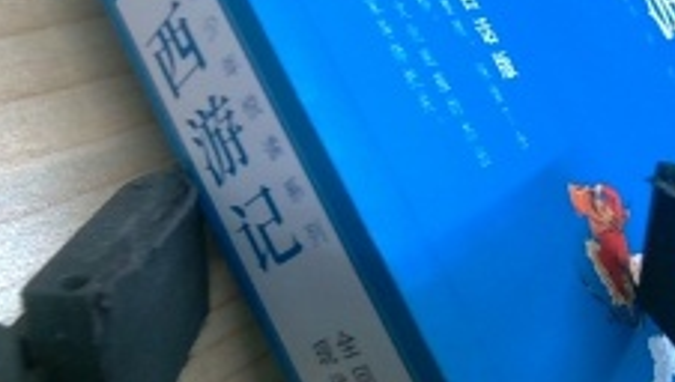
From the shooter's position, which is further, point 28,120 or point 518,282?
point 28,120

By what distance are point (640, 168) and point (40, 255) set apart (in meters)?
0.096

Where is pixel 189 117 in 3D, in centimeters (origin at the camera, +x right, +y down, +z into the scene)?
(-1.8, -0.9, 7.9)

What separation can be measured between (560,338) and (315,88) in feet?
0.136

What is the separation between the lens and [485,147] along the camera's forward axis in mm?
83

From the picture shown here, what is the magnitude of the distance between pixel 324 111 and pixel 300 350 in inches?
1.12

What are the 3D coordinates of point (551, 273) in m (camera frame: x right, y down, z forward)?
(0.027, 0.010, 0.081)

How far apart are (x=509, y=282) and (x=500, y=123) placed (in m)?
0.023

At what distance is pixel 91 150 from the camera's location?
4.25 inches

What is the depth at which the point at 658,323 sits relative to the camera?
0.285ft

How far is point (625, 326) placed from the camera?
0.281 ft

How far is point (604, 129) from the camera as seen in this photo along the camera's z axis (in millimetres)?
104

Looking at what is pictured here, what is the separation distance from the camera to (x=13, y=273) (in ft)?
0.310

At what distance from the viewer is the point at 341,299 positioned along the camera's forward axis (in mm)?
70

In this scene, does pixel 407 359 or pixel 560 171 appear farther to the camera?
pixel 560 171

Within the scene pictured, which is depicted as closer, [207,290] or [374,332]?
[374,332]

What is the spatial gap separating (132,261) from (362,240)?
2.4 cm

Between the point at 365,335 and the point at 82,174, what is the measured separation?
60 mm

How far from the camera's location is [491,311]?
0.072 meters

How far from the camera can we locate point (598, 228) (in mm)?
91

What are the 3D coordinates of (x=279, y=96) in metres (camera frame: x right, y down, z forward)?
(-0.006, -0.010, 0.069)
